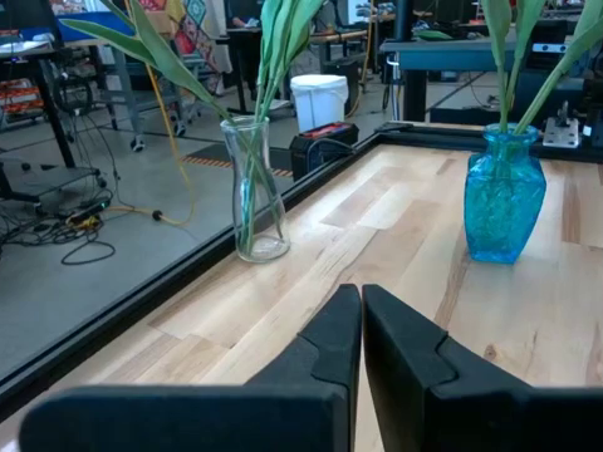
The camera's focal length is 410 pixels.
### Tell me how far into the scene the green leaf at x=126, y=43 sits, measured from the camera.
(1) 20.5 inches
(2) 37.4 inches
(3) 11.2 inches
(3) 11.2 inches

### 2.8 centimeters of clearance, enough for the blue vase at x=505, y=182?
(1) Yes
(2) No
(2) No

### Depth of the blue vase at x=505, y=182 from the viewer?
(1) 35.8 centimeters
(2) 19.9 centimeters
(1) 35.8 centimeters

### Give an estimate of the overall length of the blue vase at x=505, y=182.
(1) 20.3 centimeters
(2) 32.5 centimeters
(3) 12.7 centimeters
(3) 12.7 centimeters

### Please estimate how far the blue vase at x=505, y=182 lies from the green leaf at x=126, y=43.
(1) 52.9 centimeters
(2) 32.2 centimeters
(2) 32.2 centimeters

